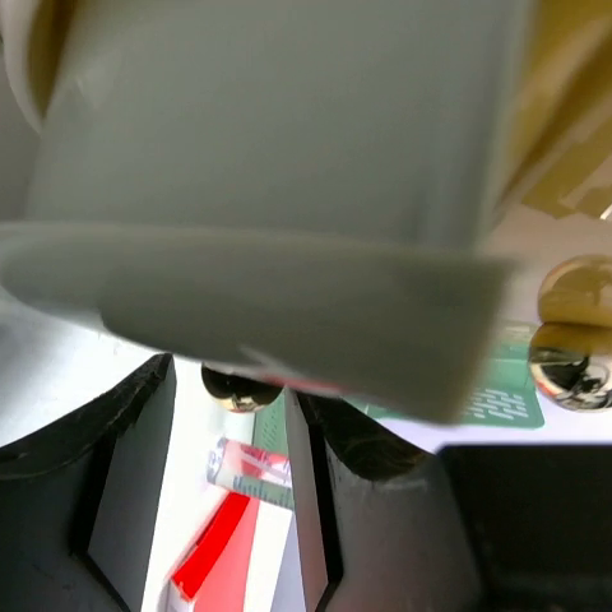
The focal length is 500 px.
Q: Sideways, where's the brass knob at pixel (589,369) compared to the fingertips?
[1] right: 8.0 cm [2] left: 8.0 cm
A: 1
